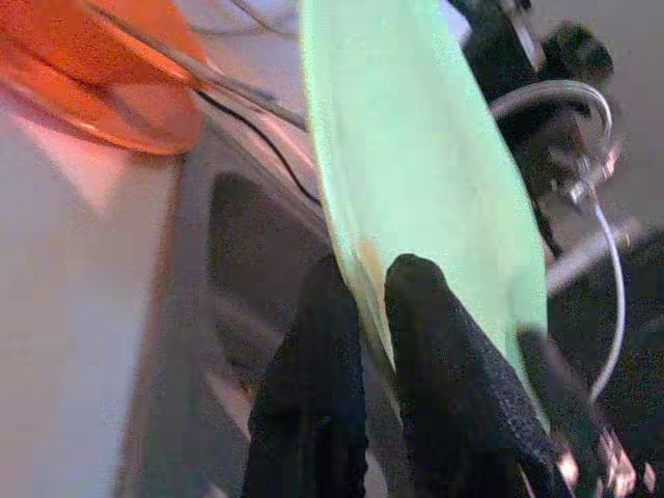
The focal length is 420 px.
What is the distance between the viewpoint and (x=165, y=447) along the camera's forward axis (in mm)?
148

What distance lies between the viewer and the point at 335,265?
0.087 metres

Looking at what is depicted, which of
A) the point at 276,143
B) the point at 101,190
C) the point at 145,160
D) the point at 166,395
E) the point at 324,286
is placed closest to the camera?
the point at 324,286

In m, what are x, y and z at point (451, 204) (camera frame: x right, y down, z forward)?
(0.059, -0.025, 0.206)

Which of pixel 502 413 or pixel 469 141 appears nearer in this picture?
pixel 502 413

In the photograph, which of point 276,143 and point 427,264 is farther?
point 276,143

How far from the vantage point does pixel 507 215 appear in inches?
9.17

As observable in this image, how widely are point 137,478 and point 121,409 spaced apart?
0.081ft

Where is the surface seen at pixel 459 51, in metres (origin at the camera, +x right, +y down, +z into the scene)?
(0.067, -0.107, 0.217)

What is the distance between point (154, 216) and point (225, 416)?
126 millimetres

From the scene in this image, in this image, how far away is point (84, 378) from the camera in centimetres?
14.3

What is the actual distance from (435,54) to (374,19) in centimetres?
5.0

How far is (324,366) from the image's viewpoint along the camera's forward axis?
0.214ft

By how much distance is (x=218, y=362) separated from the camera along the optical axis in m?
0.204

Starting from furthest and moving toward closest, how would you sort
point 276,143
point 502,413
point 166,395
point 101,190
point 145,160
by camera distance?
point 276,143 → point 145,160 → point 101,190 → point 166,395 → point 502,413

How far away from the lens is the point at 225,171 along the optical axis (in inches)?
15.88

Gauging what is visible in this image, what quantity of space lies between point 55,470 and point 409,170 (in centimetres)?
16.1

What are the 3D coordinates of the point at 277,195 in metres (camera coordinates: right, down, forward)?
(-0.065, -0.070, 0.496)

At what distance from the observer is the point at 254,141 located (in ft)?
1.737

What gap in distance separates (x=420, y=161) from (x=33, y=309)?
162 mm

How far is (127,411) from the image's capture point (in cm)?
14.8

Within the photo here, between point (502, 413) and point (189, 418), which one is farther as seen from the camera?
point (189, 418)

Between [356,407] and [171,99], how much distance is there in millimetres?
336
